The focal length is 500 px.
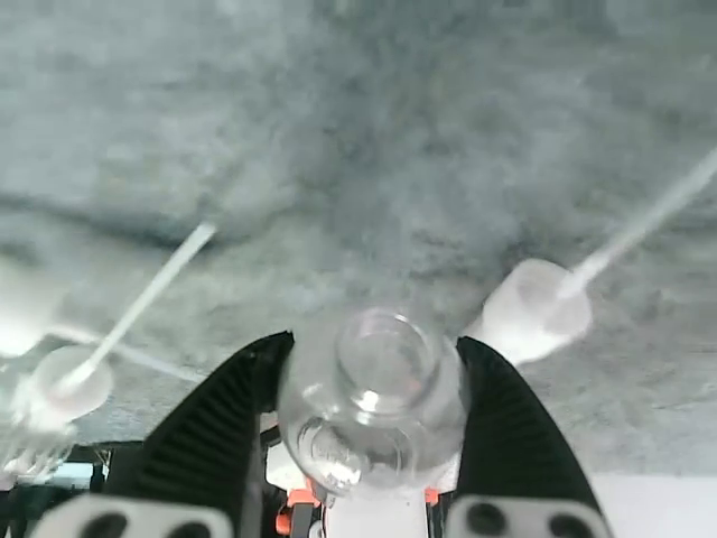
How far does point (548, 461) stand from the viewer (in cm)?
8.9

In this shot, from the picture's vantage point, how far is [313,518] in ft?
0.937

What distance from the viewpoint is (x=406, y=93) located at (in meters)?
0.098

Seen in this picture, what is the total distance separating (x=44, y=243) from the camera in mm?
132

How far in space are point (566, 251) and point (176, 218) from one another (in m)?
0.102

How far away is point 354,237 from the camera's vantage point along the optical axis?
0.134m

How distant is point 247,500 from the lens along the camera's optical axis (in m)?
0.086

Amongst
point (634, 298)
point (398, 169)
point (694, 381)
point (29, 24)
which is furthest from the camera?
point (694, 381)

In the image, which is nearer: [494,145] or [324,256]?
[494,145]

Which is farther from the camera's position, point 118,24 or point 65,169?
point 65,169

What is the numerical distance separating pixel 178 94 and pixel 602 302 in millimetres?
132

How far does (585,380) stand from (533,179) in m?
0.120

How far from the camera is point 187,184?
4.65 inches

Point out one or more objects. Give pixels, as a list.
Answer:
- clear bottle (375, 391)

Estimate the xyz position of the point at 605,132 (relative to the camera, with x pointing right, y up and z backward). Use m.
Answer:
(0.049, 0.029, -0.106)

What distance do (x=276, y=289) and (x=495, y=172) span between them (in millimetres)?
75

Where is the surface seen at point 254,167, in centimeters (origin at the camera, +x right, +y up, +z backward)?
(-2.6, 2.3, -11.4)

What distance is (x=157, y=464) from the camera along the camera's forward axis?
85 mm
